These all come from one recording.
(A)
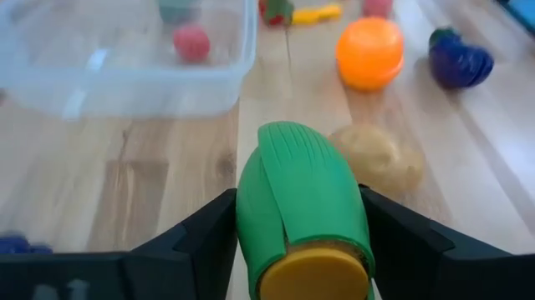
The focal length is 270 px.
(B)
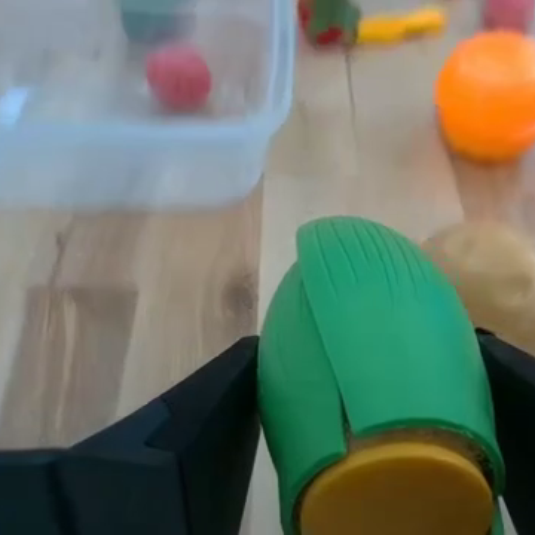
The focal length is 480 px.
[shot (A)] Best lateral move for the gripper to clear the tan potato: left.
